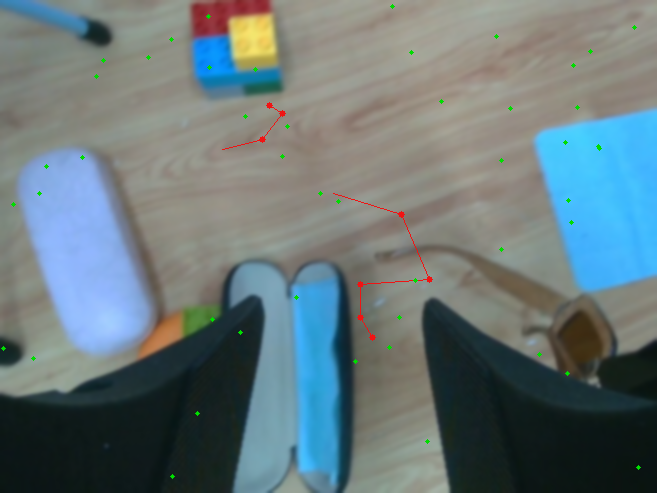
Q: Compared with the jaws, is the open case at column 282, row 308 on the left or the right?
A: left
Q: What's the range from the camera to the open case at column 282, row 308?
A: 340 millimeters
